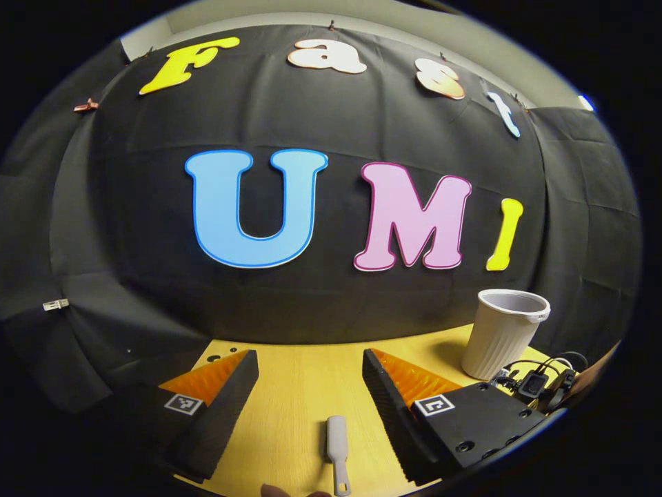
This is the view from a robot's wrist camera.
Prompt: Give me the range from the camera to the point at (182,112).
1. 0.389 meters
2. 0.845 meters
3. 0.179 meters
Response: 1

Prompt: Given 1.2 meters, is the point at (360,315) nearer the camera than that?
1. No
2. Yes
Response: 2

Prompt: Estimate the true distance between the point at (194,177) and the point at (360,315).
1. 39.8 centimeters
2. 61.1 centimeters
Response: 2

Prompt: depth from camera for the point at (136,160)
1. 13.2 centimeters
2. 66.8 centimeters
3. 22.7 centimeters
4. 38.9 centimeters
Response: 4

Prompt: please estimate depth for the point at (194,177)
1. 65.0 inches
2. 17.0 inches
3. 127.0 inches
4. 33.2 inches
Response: 2

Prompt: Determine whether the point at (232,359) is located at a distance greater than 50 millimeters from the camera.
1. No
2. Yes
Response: 2

